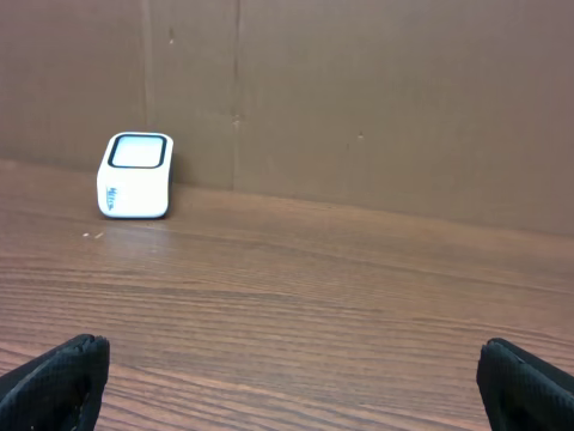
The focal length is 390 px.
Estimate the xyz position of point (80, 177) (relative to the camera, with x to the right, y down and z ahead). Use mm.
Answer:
(-343, -63, 650)

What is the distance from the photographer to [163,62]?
1.919ft

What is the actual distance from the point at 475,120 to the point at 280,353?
16.93 inches

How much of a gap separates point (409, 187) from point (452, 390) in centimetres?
35.0

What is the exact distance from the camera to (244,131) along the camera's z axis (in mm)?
609

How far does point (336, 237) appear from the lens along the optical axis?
529mm

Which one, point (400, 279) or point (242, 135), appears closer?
point (400, 279)

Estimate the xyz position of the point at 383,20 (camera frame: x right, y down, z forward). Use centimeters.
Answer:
(12.9, -26.0, 51.3)

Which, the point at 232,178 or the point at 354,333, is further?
the point at 232,178

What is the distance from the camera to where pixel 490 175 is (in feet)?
1.887

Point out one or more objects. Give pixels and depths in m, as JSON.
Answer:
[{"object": "brown panel", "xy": [395, 97], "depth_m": 0.551}]

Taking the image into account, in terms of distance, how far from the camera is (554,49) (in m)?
0.494

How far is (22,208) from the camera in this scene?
533 millimetres

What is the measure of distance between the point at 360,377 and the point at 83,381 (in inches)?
10.72

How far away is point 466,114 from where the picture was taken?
1.788 ft

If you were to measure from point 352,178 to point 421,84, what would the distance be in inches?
6.68

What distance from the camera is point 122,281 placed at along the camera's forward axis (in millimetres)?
406

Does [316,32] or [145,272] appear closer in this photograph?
[145,272]
